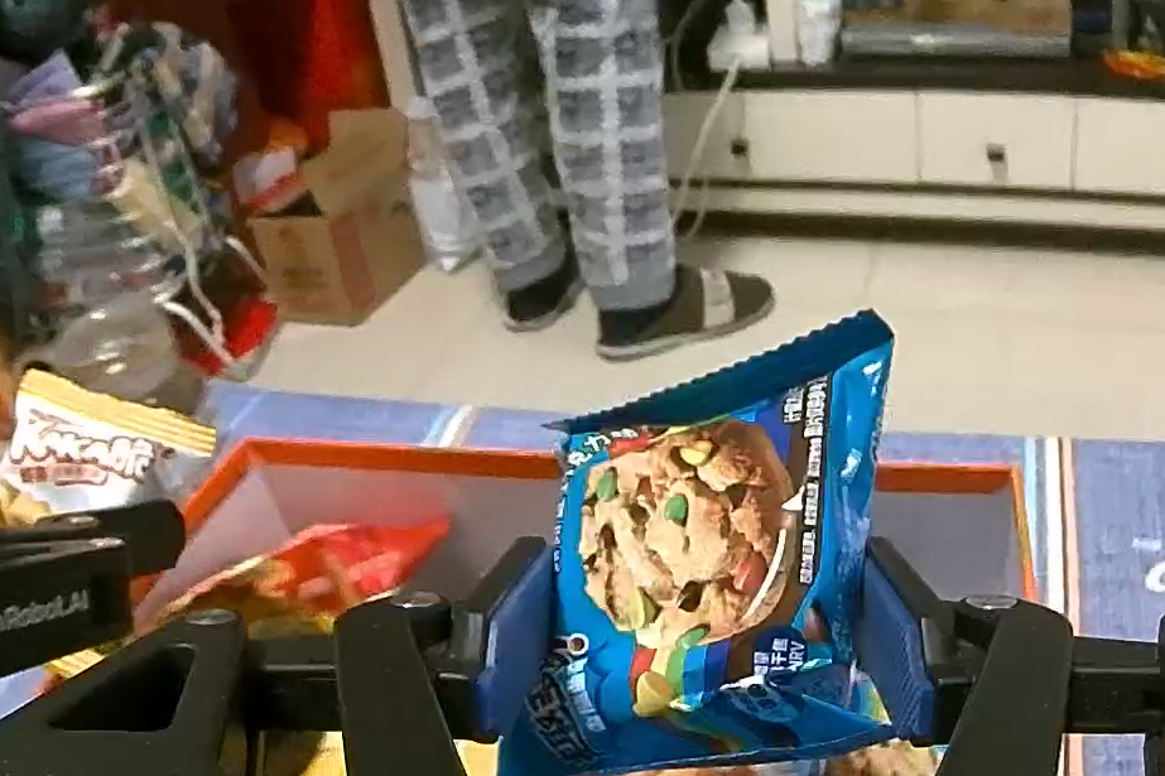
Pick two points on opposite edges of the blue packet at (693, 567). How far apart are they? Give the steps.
Actual span ~ 5.7 cm
Edge pixels: (693, 767), (694, 382)
Span in the image = sqrt((694 - 693)**2 + (767 - 382)**2) = 385 px
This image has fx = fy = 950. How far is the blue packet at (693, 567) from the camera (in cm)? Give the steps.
Distance = focal length * actual span / span in the image = 950 * 5.7 / 385 = 14.1 cm
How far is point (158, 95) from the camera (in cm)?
126.2
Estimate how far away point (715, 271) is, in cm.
140.3
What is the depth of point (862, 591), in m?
0.13
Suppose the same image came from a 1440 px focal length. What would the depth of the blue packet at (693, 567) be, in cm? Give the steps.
Distance = focal length * actual span / span in the image = 1440 * 5.7 / 385 = 21.3 cm
